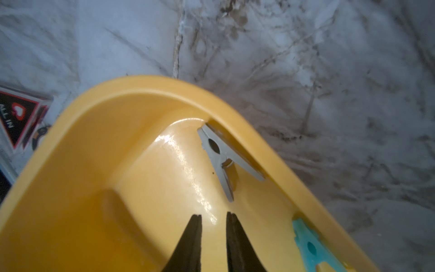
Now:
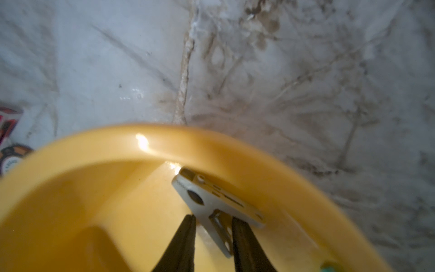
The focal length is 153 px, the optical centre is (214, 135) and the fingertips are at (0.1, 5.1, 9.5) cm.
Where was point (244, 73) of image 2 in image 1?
[222, 59]
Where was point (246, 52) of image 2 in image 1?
[223, 43]
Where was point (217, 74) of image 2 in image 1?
[201, 61]
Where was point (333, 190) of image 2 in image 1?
[298, 152]
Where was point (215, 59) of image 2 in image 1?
[199, 49]
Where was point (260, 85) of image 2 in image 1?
[235, 68]
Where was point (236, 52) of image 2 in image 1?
[215, 43]
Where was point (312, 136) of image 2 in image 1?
[278, 108]
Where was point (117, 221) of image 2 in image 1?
[126, 185]
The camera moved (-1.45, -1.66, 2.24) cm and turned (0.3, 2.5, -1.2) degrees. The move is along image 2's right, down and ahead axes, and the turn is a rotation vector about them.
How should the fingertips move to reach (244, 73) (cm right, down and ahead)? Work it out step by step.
Same point in image 1: (222, 59)
Lens distortion: small
Corrected for the turn = (222, 59) rotated by (-0.3, -2.5, 1.2) degrees = (217, 60)
Parallax in x = 217 - 244 = -27 px
Pixels from centre = 217 - 214 = 3 px
Depth = (focal length · move right - pixels from centre · move ahead) / parallax = (153 · (-1.45) - 3 · 2.24) / (-27) = (-221.85 - 6.72) / (-27) = -228.57 / (-27) = 8.5 cm
Right of the camera ≈ 1.7 cm
Down from the camera ≈ -3.2 cm
From the fingertips = (right, down, depth) - fingertips = (1.7, -3.2, 8.5) - (0.1, 5.1, 9.5) = (1.6, -8.3, -1.0) cm
Between the fingers? no
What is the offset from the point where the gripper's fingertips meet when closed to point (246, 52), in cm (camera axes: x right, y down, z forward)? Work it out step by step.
Same point in image 1: (223, 43)
Lens distortion: small
Corrected for the turn = (223, 43) rotated by (-0.3, -2.5, 1.2) degrees = (218, 44)
Parallax in x = 218 - 246 = -28 px
Pixels from centre = 218 - 214 = 4 px
Depth = (focal length · move right - pixels from centre · move ahead) / parallax = (153 · (-1.45) - 4 · 2.24) / (-28) = (-221.85 - 8.96) / (-28) = -230.81 / (-28) = 8.2 cm
Right of the camera ≈ 1.8 cm
Down from the camera ≈ -4.1 cm
From the fingertips = (right, down, depth) - fingertips = (1.8, -4.1, 8.2) - (0.1, 5.1, 9.5) = (1.7, -9.2, -1.3) cm
Between the fingers? no
